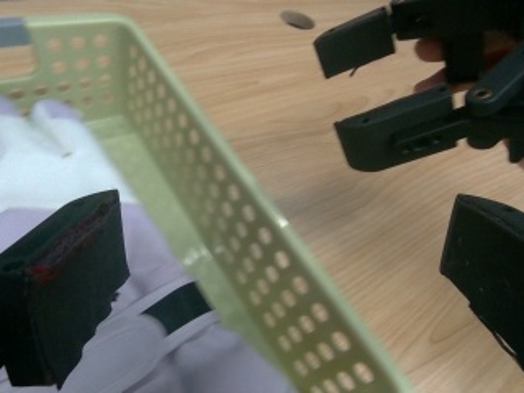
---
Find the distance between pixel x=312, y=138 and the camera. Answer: 346 mm
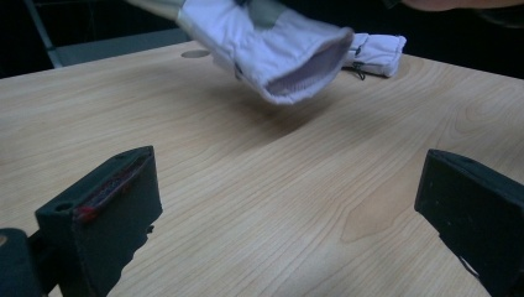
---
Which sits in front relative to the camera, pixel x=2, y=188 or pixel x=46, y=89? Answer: Pixel x=2, y=188
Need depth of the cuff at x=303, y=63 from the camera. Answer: 208 mm
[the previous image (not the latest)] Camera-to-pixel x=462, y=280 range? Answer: 87 mm
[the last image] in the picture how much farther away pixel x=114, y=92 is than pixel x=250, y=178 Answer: 134 mm
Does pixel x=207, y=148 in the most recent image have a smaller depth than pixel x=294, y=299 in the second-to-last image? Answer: No
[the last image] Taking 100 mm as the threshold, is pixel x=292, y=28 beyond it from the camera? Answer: Yes
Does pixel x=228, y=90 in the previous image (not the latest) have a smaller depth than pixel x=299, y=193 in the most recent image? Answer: No
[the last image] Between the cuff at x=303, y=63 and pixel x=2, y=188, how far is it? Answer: 238 mm
